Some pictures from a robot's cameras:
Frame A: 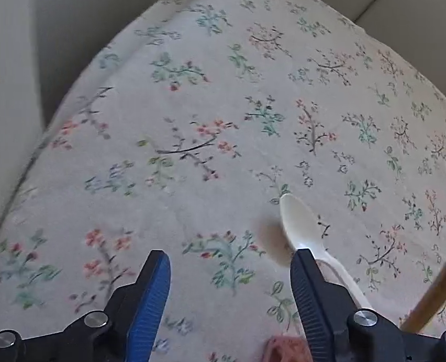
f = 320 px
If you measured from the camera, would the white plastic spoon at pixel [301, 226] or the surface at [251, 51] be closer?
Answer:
The white plastic spoon at pixel [301, 226].
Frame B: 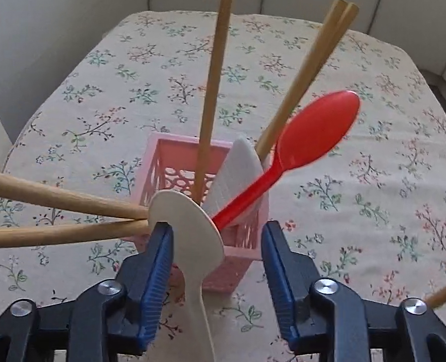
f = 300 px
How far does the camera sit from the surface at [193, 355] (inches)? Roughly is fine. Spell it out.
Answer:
Eight inches.
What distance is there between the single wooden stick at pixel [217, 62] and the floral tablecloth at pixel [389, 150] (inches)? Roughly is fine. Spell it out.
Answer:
Twelve inches.
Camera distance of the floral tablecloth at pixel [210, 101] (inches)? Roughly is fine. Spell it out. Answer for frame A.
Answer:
Ten inches.
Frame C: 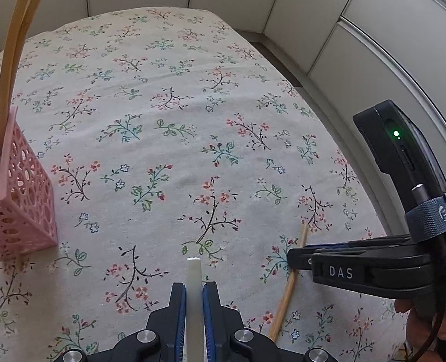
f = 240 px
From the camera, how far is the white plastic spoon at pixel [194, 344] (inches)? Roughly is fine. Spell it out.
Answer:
Four inches.
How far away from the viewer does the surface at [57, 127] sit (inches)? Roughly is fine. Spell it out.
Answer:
Nine inches.
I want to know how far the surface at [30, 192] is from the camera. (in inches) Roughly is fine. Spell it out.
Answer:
Five inches.
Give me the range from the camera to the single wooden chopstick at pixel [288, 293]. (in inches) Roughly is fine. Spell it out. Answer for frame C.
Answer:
Eight inches.
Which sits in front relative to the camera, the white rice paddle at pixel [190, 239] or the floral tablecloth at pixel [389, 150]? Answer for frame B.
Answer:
The white rice paddle.
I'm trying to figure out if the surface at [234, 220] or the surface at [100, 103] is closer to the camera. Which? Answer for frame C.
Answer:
The surface at [234, 220].
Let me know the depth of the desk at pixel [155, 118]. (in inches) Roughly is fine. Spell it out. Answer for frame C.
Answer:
Ten inches.
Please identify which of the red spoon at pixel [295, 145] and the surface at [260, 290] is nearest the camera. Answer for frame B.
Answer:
The red spoon at pixel [295, 145].
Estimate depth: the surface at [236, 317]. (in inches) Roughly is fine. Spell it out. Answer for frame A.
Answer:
Seven inches.
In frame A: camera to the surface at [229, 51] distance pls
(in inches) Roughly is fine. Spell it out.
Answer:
Eleven inches.
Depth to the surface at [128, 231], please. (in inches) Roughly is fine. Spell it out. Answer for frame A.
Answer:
Seven inches.
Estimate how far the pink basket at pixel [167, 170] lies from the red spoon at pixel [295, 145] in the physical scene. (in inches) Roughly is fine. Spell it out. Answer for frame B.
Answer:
Five inches.
